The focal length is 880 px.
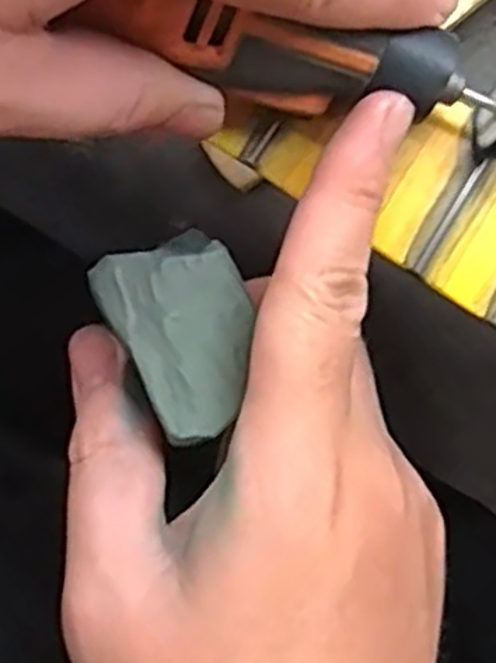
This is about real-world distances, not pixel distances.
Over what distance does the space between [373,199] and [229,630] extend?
10.1 centimetres

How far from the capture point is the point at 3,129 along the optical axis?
17.7 cm

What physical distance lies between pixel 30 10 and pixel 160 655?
5.54 inches

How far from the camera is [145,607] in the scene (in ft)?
0.700

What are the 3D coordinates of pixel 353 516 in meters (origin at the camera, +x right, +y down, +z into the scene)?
(0.024, 0.041, 0.211)

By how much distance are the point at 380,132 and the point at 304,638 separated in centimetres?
11.5

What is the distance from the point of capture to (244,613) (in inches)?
8.13

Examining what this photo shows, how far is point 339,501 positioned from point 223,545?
28 mm

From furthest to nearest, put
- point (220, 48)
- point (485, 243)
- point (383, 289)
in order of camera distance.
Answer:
point (383, 289)
point (485, 243)
point (220, 48)

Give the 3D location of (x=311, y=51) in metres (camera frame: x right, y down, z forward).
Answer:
(0.015, -0.066, 0.201)

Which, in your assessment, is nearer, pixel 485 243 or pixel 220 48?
pixel 220 48

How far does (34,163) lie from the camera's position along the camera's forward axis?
1.004 ft

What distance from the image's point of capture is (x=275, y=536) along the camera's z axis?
20.6 cm

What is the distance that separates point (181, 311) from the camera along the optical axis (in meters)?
0.223

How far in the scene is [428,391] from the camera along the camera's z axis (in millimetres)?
300

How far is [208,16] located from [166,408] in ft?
0.308

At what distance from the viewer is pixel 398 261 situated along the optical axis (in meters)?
0.235

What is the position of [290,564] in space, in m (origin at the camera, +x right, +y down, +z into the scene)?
(0.010, 0.050, 0.207)

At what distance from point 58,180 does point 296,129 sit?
10.9cm

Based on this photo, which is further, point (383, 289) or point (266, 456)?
point (383, 289)

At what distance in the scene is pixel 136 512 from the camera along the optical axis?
0.732ft

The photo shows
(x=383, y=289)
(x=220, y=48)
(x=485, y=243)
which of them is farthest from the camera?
(x=383, y=289)
